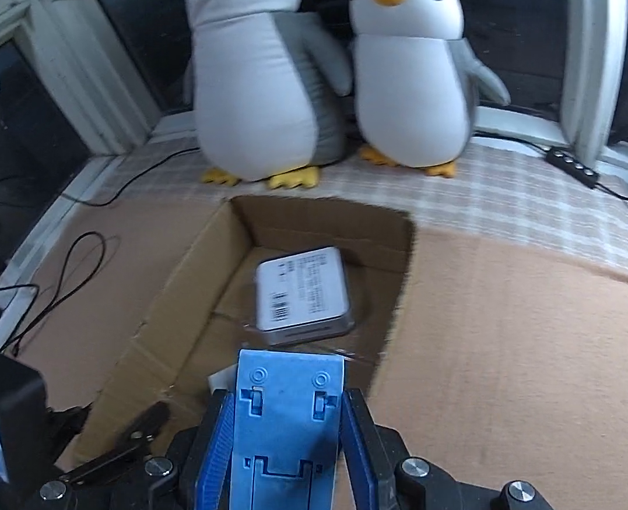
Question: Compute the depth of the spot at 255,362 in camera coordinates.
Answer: 11.7 centimetres, roughly.

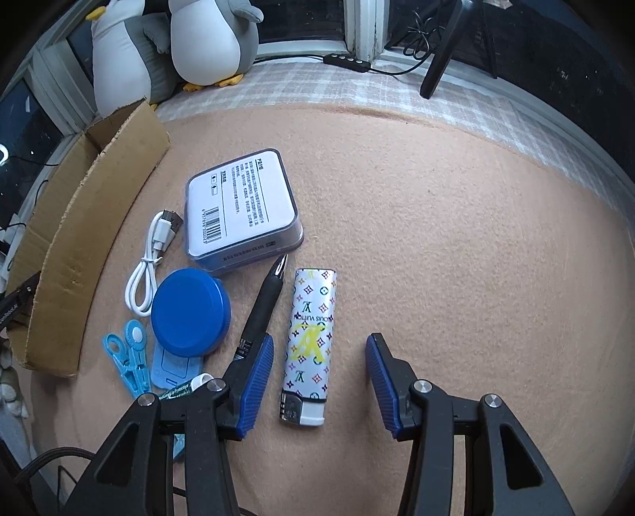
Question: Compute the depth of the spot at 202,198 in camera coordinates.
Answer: 13.9 centimetres, roughly.

